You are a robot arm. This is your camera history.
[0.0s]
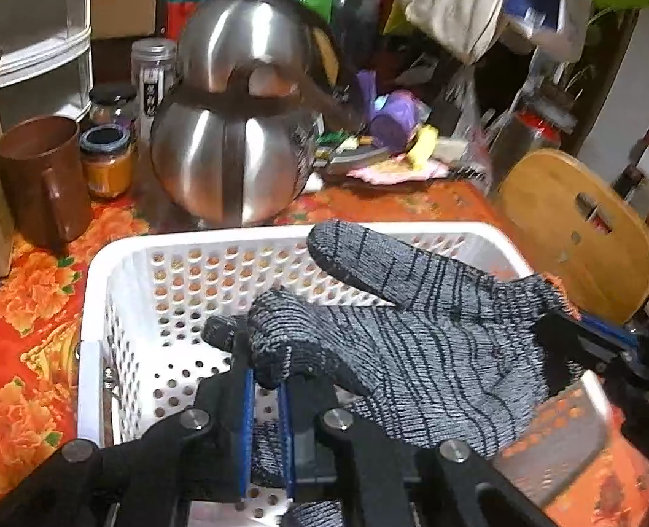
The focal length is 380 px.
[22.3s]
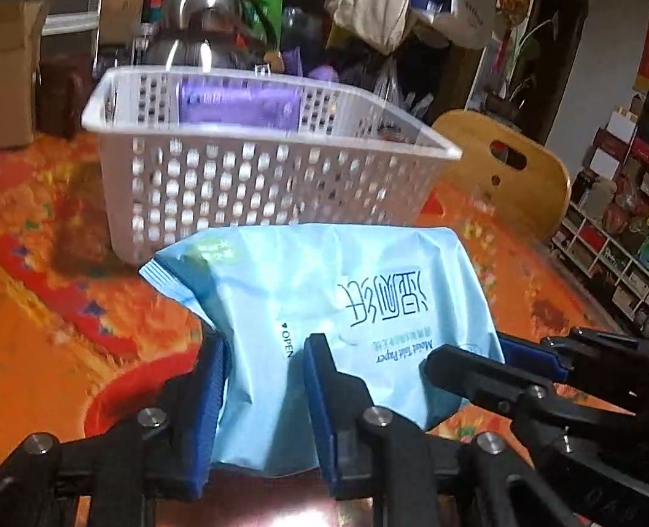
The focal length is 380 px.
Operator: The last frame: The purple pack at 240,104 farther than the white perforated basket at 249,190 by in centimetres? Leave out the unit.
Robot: 6.5
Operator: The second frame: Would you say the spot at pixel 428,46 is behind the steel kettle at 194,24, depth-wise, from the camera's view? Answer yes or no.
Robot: yes
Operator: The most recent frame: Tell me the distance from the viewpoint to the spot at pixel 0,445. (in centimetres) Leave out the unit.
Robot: 13.3
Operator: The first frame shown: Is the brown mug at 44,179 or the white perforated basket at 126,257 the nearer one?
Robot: white perforated basket
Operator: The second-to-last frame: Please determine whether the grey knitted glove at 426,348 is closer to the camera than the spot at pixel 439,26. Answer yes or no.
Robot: yes
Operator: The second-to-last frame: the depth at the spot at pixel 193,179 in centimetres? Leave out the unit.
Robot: 31.3
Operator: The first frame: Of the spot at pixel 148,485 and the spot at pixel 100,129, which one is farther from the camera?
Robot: spot at pixel 100,129
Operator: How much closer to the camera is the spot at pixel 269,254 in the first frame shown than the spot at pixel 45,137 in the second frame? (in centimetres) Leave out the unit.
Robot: 16.5
